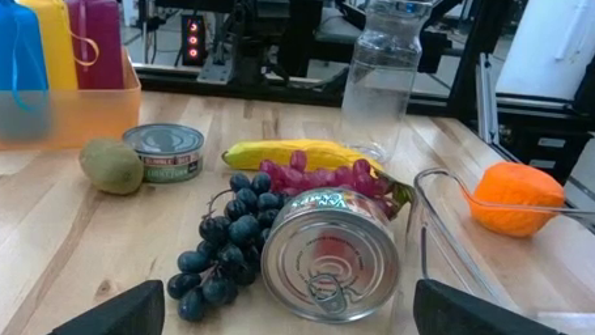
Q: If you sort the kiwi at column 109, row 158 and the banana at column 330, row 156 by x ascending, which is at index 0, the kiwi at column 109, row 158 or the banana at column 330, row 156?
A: The kiwi
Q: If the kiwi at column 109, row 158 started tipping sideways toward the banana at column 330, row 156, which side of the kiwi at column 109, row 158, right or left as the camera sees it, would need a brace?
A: Right
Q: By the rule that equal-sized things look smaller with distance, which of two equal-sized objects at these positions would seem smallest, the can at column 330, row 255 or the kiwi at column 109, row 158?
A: The kiwi
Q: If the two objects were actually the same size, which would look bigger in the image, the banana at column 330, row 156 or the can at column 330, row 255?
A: The can
